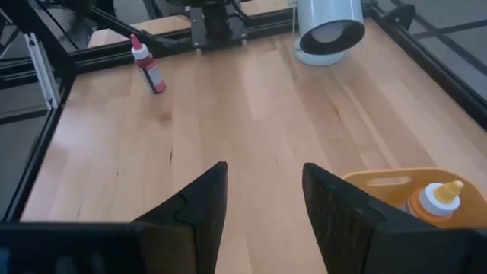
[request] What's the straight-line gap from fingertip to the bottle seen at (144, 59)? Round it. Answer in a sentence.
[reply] Right now, the bottle seen at (144, 59) is 16 inches from the gripper tips.
